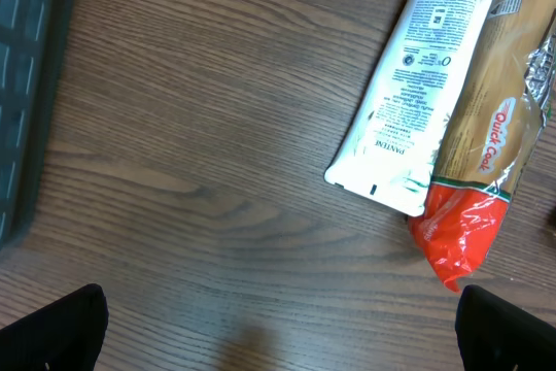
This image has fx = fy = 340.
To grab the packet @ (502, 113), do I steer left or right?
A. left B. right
B
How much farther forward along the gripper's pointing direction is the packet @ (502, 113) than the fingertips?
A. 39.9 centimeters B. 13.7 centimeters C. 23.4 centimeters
B
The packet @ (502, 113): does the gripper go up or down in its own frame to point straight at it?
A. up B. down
A
